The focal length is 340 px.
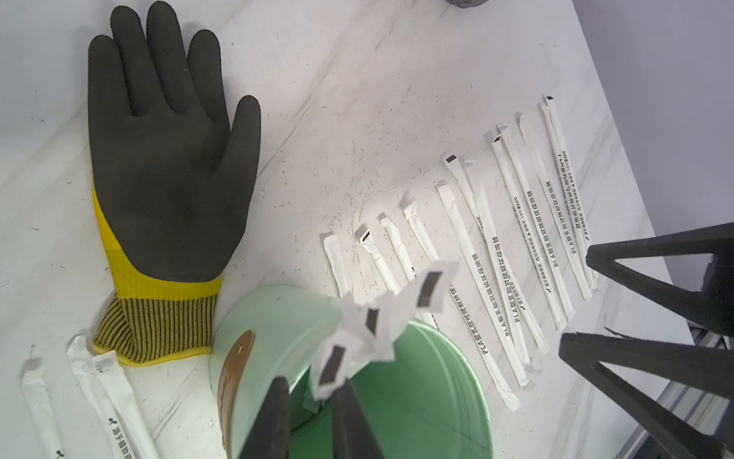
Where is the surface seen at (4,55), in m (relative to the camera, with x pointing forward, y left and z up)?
(0.184, 0.241, 0.108)

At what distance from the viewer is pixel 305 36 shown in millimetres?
300

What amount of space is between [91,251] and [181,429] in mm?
133

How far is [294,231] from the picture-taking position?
0.28 metres

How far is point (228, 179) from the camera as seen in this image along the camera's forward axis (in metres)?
0.23

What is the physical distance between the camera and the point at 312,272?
11.41 inches

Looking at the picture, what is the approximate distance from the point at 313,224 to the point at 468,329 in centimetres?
19.6

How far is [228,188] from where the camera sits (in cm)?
23.2

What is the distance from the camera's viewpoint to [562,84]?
49.6 cm

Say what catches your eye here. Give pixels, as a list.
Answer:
- straws (368, 326)

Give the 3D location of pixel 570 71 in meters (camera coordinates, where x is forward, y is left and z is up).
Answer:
(0.508, -0.277, 0.209)

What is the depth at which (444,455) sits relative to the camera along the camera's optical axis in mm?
183

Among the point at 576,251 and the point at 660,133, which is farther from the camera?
the point at 660,133

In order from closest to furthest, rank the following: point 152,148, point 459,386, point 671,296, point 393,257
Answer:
1. point 459,386
2. point 152,148
3. point 671,296
4. point 393,257

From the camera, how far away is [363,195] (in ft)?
1.05

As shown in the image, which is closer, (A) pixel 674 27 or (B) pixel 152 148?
(B) pixel 152 148

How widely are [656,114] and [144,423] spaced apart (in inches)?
28.13

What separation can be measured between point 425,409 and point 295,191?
176mm
